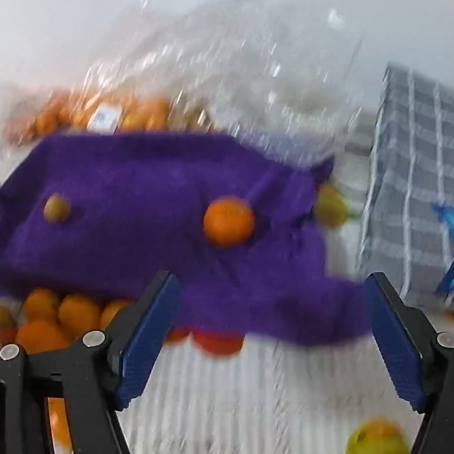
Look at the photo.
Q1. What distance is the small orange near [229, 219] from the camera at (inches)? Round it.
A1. 10 in.

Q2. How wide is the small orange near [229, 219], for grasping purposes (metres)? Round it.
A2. 0.04 m.

